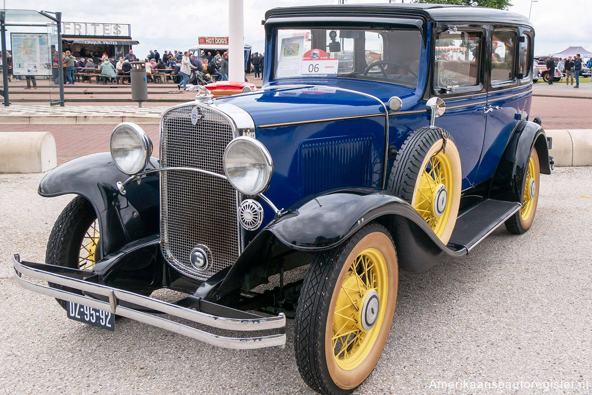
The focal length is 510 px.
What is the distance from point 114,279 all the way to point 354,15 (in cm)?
229

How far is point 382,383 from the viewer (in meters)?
2.46

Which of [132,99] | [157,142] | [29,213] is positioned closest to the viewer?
[29,213]

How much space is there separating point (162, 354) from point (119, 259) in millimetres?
559

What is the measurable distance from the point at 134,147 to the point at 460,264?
8.62ft

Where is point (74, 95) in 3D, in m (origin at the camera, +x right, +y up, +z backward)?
(-7.80, 3.59, -17.77)

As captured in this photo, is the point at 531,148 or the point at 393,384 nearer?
the point at 393,384

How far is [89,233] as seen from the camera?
3471 mm

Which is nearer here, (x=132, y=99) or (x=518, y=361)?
(x=518, y=361)

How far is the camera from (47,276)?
8.04ft

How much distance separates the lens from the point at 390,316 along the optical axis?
260 cm

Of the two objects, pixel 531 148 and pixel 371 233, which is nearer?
pixel 371 233

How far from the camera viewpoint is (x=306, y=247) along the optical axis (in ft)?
6.88

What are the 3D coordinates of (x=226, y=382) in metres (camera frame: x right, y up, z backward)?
(-0.34, -0.90, -2.46)

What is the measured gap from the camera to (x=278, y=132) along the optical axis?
2.53 m

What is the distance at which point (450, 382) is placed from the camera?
2449 millimetres

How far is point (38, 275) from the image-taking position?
248 centimetres

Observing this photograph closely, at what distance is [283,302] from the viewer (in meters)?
2.64

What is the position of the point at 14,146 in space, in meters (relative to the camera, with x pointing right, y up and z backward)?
(-3.81, 0.69, -6.83)

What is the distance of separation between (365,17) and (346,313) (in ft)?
6.72

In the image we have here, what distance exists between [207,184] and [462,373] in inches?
62.9

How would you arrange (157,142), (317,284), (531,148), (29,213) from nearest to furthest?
(317,284) < (531,148) < (29,213) < (157,142)

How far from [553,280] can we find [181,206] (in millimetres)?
2694
